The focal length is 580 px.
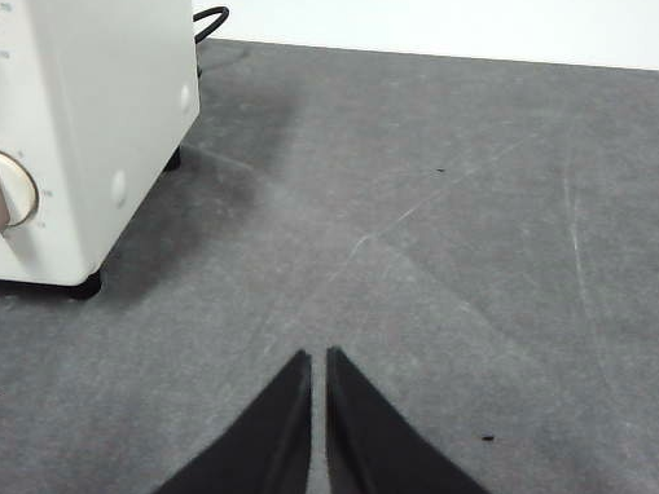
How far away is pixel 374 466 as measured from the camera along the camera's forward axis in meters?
0.078

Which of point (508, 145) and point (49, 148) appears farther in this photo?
point (508, 145)

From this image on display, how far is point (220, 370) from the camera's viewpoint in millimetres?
270

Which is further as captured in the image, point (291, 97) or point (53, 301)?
point (291, 97)

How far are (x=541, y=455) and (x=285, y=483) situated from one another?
19.2 centimetres

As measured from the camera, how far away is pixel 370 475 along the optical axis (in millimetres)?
76

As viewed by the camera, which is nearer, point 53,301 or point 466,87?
point 53,301

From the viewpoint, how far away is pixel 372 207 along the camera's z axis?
0.394m

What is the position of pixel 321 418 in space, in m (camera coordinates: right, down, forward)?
(-0.003, 0.073, 0.250)

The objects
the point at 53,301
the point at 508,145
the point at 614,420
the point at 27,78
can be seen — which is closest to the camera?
the point at 27,78

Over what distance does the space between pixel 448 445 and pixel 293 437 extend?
6.85 inches

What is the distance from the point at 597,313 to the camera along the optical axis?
320 mm

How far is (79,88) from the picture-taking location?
0.237 m

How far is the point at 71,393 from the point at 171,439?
5.2 cm

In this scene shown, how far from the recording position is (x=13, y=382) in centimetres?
25.6

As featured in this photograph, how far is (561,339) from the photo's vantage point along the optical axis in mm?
302

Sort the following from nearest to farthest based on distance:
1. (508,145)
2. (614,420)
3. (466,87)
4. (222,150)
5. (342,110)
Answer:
(614,420)
(222,150)
(508,145)
(342,110)
(466,87)

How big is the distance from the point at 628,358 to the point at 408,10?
18.90 inches

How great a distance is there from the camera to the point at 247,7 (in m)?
0.654

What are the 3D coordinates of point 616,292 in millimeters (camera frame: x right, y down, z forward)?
(162, 26, 337)

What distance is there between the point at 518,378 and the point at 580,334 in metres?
0.053

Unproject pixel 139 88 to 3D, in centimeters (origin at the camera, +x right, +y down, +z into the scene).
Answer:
(-10.0, -8.3, 30.2)

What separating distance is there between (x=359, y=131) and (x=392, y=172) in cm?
7.4
